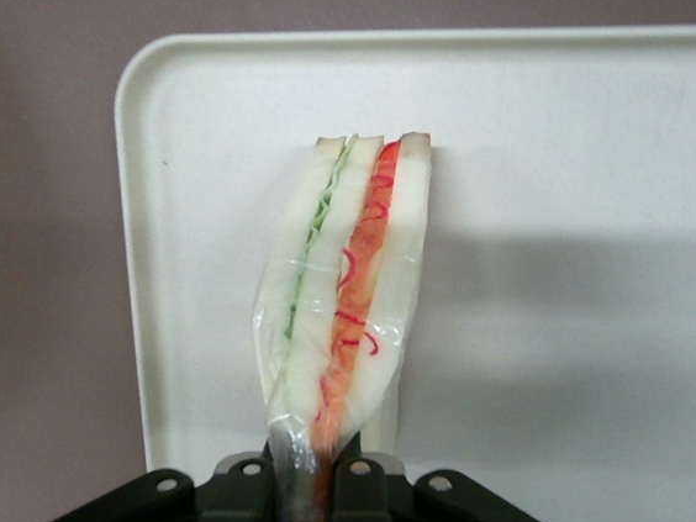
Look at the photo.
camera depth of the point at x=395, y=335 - 0.140m
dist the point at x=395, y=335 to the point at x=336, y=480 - 0.045m
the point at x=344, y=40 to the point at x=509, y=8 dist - 0.065m
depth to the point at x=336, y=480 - 0.111m
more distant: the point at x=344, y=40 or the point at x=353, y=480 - The point at x=344, y=40
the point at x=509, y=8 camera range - 0.188m
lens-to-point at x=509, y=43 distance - 0.190m
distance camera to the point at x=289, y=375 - 0.134m
